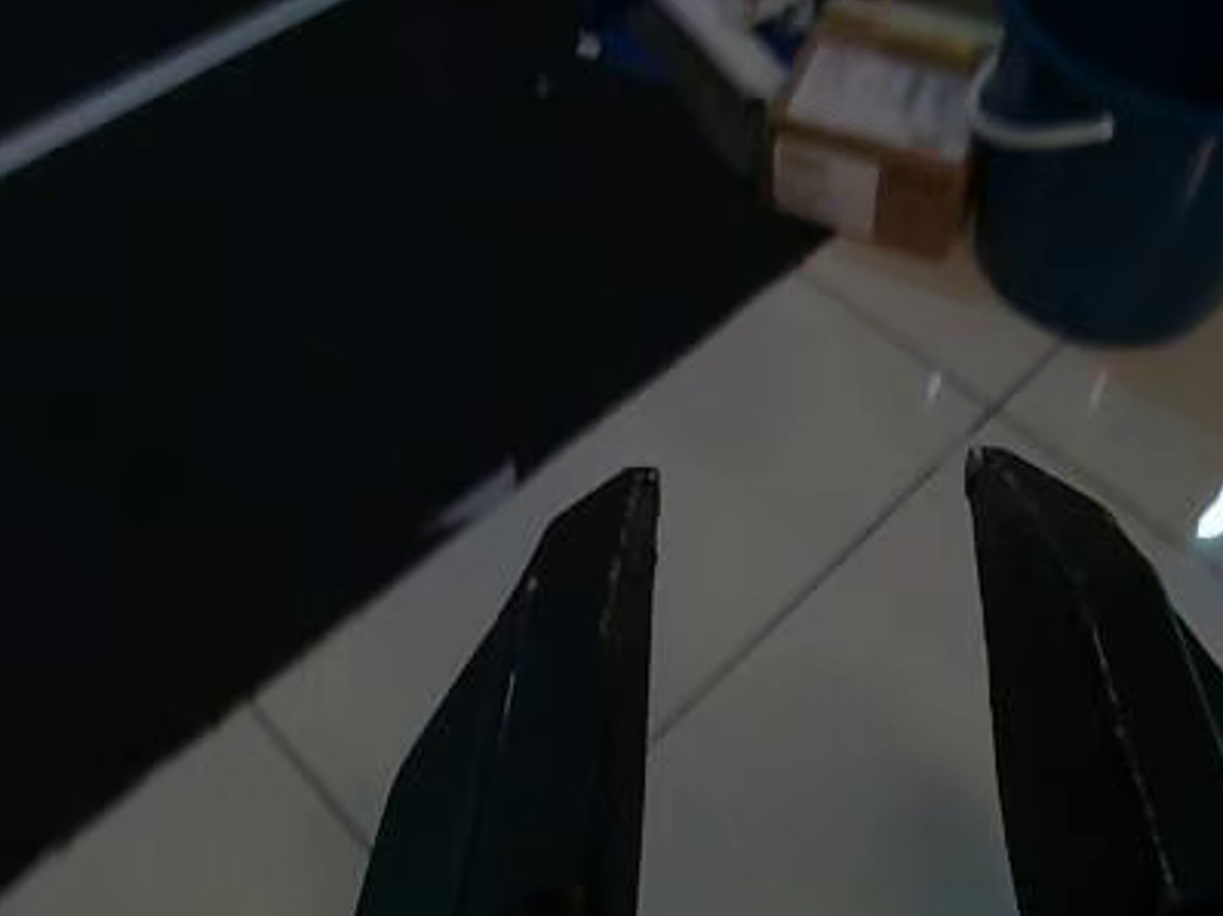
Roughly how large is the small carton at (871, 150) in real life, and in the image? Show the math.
Actual size: about 19.4 cm
Opposite edges: (852, 236), (905, 5)
Size in the image = sqrt((905 - 852)^2 + (236 - 5)^2) = 237 px
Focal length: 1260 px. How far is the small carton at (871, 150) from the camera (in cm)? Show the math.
Distance from the camera = focal length * actual size / size in the image = 1260 * 19.4 / 237 = 103.1 cm
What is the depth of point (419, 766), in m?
0.080
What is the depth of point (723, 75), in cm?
106.6
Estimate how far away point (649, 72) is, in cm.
114.7
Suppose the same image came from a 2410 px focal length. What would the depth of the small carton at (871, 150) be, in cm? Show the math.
Distance from the camera = focal length * actual size / size in the image = 2410 * 19.4 / 237 = 197.3 cm
